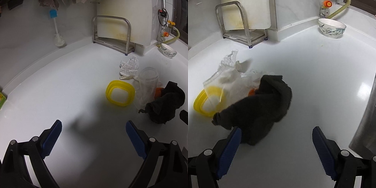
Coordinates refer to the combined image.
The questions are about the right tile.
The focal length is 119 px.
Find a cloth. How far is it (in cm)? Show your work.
Pixel: (260, 106)
Opposite edges: (245, 97), (271, 129)
Span in pixels = √((271 − 245)² + (129 − 97)²) = 41 px
Physical span ≈ 5.7 cm
Distance = focal length × physical span / span in pixels = 119 × 5.7 / 41 = 16.5 cm
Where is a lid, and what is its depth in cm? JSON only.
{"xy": [207, 101], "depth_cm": 23.9}
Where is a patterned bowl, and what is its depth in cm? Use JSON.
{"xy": [332, 27], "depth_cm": 32.9}
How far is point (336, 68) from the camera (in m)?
0.274
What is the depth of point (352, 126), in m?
0.183
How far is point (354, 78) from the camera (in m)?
0.253
